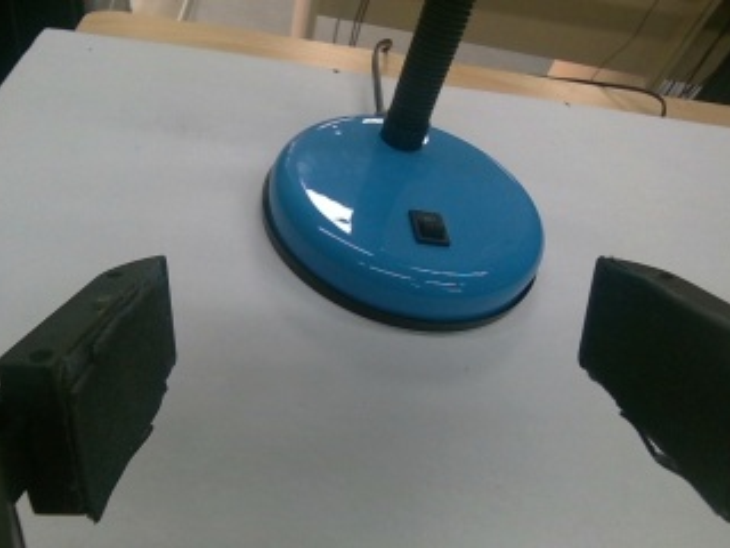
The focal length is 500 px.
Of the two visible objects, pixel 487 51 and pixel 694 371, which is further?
pixel 487 51

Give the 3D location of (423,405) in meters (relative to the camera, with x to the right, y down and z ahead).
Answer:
(0.021, 0.049, 0.187)

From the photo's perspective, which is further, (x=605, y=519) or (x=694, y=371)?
(x=605, y=519)

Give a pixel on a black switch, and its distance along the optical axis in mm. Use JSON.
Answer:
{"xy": [430, 229], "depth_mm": 220}

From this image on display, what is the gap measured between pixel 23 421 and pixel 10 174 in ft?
0.68

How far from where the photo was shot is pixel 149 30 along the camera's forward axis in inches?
15.54

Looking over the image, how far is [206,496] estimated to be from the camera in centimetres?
14.4

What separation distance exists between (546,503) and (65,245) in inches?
8.16

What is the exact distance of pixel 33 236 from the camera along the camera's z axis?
194 millimetres

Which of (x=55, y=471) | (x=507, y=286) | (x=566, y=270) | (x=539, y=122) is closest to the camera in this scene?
(x=55, y=471)

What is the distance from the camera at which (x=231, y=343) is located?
184mm

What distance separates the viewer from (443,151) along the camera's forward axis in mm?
276

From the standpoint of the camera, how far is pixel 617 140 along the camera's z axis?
41.1cm

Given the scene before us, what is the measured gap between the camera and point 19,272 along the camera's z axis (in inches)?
7.08

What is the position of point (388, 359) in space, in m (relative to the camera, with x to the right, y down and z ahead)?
(0.009, 0.034, 0.198)

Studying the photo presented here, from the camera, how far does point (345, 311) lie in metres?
0.21

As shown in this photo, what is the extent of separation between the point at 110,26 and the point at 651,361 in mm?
444

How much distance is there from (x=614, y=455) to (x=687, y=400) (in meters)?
0.13
